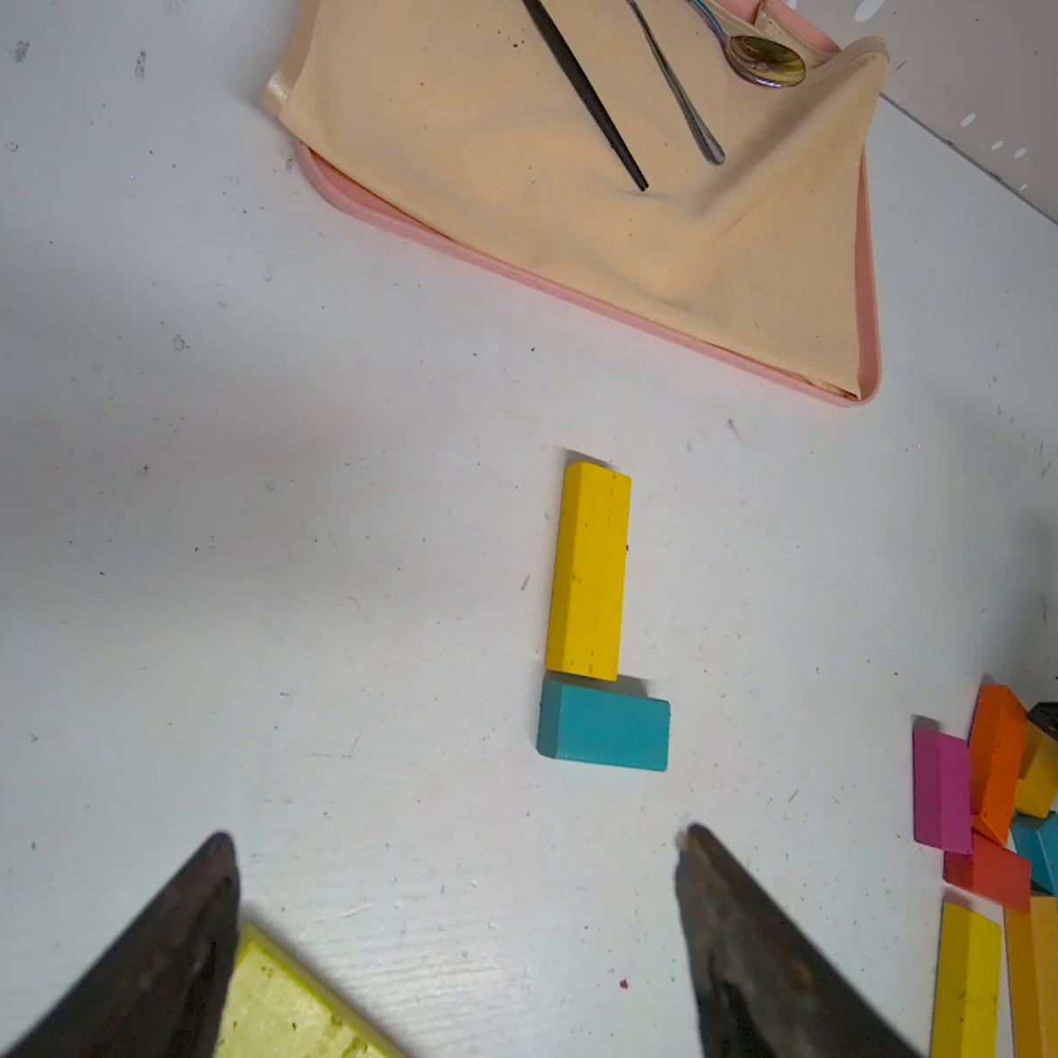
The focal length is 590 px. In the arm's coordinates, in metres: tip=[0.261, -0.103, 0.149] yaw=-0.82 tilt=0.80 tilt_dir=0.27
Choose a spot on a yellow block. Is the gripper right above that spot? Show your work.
Yellow block: at (588, 589)
Where the gripper would land: (292, 745)
Offset right in the image ≈ 0.123 m
Offset up in the image ≈ 0.056 m
Image right, in the arm's axes = (cos(yaw), sin(yaw)) = (cos(-0.82), sin(-0.82)) = (0.682, -0.731)
Image up, in the arm's axes = (-sin(yaw), cos(yaw)) = (0.731, 0.682)
Move = offset right × image right + offset up × image up = 0.123 × (0.682, -0.731) + 0.056 × (0.731, 0.682) = (0.125, -0.052) m
Target = tip + move = (0.261, -0.103) + (0.125, -0.052) = (0.386, -0.155) m
Length of the move = √(0.125² + (-0.052)²) = 0.135 m
Lined up (within 0.02 m)? 0.135 ≥ 0.02, so no
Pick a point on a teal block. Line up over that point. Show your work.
Teal block: at (599, 725)
Where the gripper would land: (292, 745)
Offset right in the image ≈ 0.125 m
Offset up in the image ≈ 0.002 m
Image right, in the arm's axes = (cos(yaw), sin(yaw)) = (cos(-0.82), sin(-0.82)) = (0.682, -0.731)
Image up, in the arm's axes = (-sin(yaw), cos(yaw)) = (0.731, 0.682)
Move = offset right × image right + offset up × image up = 0.125 × (0.682, -0.731) + 0.002 × (0.731, 0.682) = (0.087, -0.090) m
Target = tip + move = (0.261, -0.103) + (0.087, -0.090) = (0.348, -0.193) m
Length of the move = √(0.087² + (-0.090)²) = 0.125 m
Lined up already (within 0.02 m)? 0.125 ≥ 0.02, so no
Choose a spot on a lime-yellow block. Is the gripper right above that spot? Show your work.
Lime-yellow block: at (970, 949)
Where the gripper would land: (292, 745)
Offset right in the image ≈ 0.369 m
Offset up in the image ≈ -0.120 m
Image right, in the arm's axes = (cos(yaw), sin(yaw)) = (cos(-0.82), sin(-0.82)) = (0.682, -0.731)
Image up, in the arm's axes = (-sin(yaw), cos(yaw)) = (0.731, 0.682)
Move = offset right × image right + offset up × image up = 0.369 × (0.682, -0.731) + (-0.120) × (0.731, 0.682) = (0.164, -0.352) m
Target = tip + move = (0.261, -0.103) + (0.164, -0.352) = (0.425, -0.455) m
Length of the move = √(0.164² + (-0.352)²) = 0.388 m
Lined up (within 0.02 m)? 0.388 ≥ 0.02, so no
